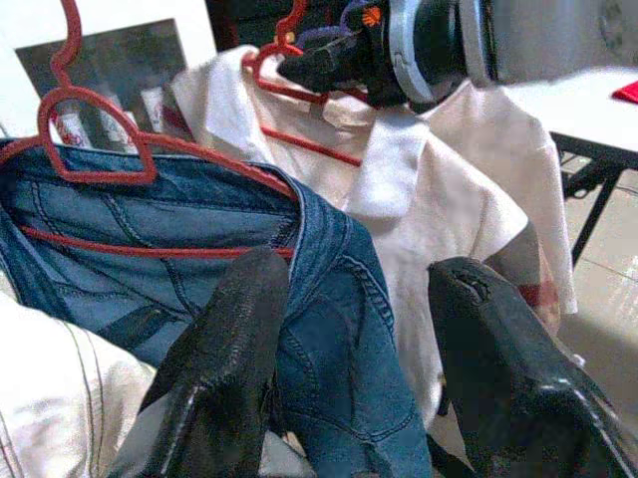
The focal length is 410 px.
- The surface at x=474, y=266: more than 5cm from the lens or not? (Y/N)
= Y
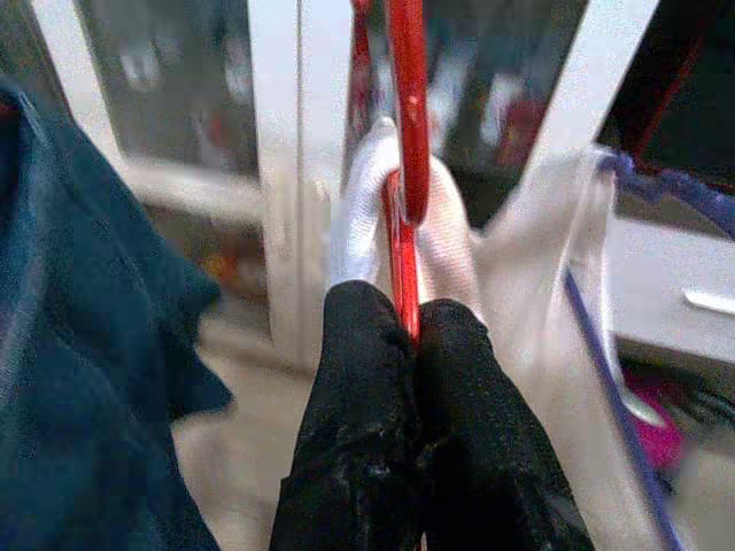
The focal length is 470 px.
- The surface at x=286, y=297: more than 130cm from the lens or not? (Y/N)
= N
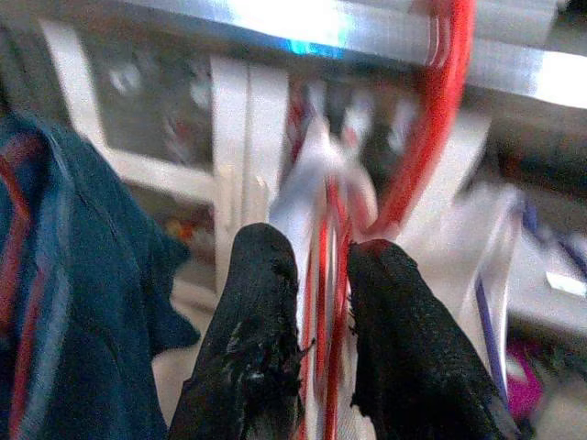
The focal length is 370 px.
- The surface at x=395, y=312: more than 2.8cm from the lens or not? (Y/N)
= Y
